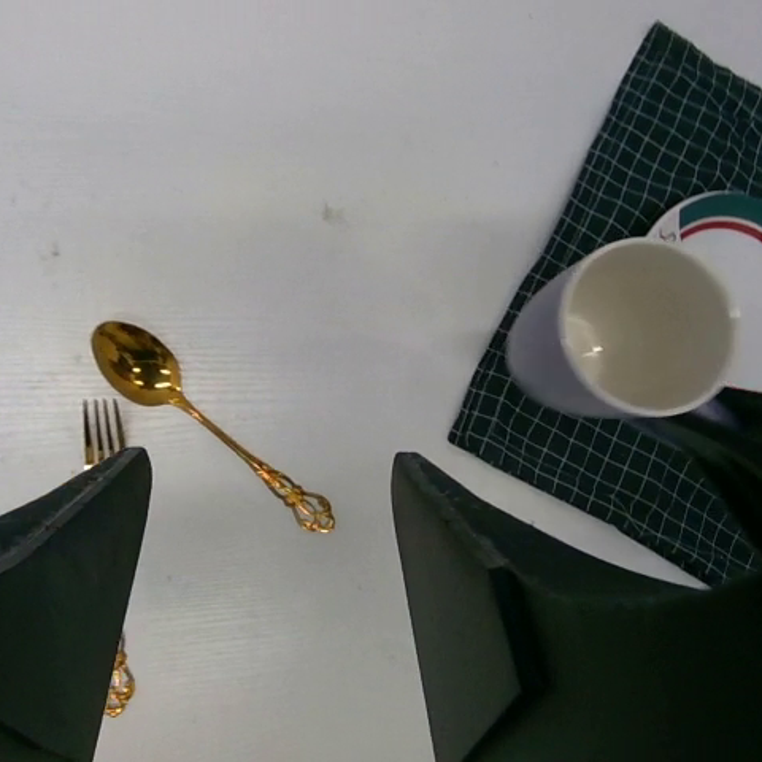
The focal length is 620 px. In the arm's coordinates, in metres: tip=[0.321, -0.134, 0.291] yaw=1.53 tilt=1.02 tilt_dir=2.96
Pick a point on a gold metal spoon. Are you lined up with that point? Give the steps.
Gold metal spoon: pixel (197, 416)
Spot straight below the gripper: (195, 463)
Error right in the image ~ 0.001 m
Error up in the image ~ 0.031 m
Image right, in the arm's axes = (cos(yaw), sin(yaw)) = (cos(1.53), sin(1.53)) = (0.041, 0.999)
Image up, in the arm's axes = (-sin(yaw), cos(yaw)) = (-0.999, 0.041)
Move = error right * image right + error up * image up = 0.001 * (0.041, 0.999) + 0.031 * (-0.999, 0.041) = (-0.031, 0.002) m
New position = tip + move = (0.321, -0.134) + (-0.031, 0.002) = (0.290, -0.132) m
Length of the move = sqrt((-0.031)**2 + 0.002**2) = 0.031 m
Lined up (within 0.02 m)? 0.031 >= 0.02, so no
